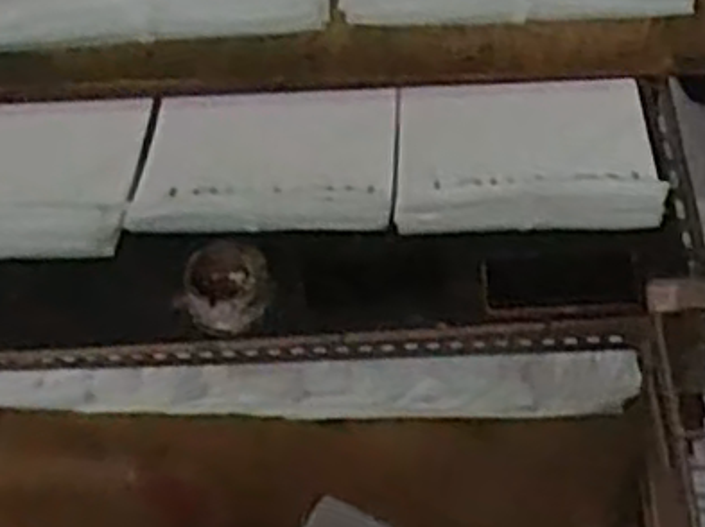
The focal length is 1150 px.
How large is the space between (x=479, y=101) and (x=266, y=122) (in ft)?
0.90

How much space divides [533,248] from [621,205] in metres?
0.11

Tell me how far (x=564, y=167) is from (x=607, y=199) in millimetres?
125

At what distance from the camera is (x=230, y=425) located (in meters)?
1.65

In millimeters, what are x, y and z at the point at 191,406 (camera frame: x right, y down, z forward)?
(-224, 199, 1636)

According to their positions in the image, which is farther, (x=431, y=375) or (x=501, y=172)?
(x=431, y=375)

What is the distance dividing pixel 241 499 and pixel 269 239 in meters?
0.57

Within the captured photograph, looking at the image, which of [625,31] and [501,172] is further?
[501,172]

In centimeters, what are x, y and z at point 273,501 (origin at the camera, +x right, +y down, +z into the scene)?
(-11.5, 34.9, 171.7)

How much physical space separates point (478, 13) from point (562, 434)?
0.89 m

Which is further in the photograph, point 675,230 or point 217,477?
point 217,477

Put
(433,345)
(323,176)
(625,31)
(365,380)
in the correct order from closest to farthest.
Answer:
(625,31), (433,345), (323,176), (365,380)

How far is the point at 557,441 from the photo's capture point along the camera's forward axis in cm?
171.7

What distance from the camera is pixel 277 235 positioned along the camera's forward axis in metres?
1.27

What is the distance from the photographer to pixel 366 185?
4.491 ft

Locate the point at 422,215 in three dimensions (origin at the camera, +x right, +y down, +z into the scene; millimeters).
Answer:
(81, -55, 1328)

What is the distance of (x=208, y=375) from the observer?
1.61 meters

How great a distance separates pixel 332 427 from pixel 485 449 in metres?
0.23

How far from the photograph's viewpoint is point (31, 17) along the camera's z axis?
1.04 m

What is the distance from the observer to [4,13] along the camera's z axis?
1038mm

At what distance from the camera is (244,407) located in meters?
1.63

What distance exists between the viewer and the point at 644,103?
143.2 cm

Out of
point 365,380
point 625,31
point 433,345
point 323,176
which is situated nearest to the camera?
point 625,31
